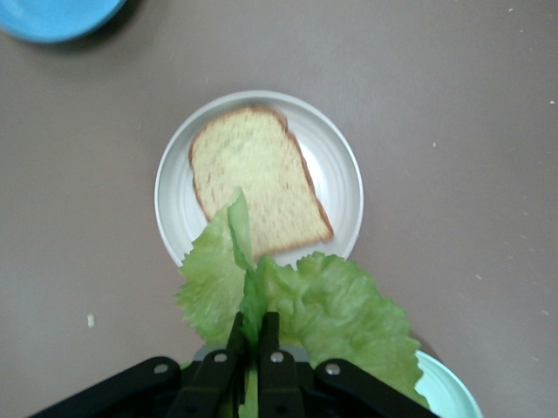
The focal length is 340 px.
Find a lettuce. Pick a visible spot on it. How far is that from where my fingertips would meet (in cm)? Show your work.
Where the fingertips would meet: pixel (258, 333), depth ~ 16.4 cm
Lettuce: pixel (328, 302), depth ~ 15.9 cm
Ahead = object depth - fingertip depth = 15.9 - 16.4 = -0.5 cm
Right of the fingertips ~ 3.3 cm
Down from the fingertips ~ -1.6 cm
Total distance = sqrt(ahead**2 + right**2 + down**2) = sqrt((-0.5)**2 + 3.3**2 + (-1.6)**2) = 3.7 cm
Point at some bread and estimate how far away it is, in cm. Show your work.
Pixel: (247, 148)
Opposite edges: (225, 114), (279, 252)
Size in the image = sqrt((279 - 225)**2 + (252 - 114)**2) = 148 px
Real size ~ 13.8 cm
Distance from the camera = focal length * real size / size in the image = 340 * 13.8 / 148 = 31.7 cm
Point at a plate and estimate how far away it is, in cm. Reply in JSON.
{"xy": [326, 150], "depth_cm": 32.0}
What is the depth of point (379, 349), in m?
0.155
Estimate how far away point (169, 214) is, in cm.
32.7
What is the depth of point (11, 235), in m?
0.375
